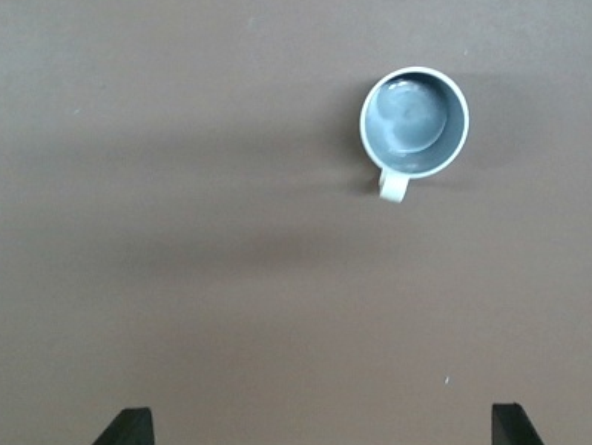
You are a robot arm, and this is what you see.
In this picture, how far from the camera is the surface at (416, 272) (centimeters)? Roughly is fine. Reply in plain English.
Close to 56 cm.
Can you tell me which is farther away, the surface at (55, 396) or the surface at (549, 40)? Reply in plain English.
The surface at (55, 396) is the more distant one.
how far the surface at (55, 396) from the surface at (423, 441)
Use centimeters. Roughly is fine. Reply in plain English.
Around 40 cm.
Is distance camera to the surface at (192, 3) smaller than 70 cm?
Yes
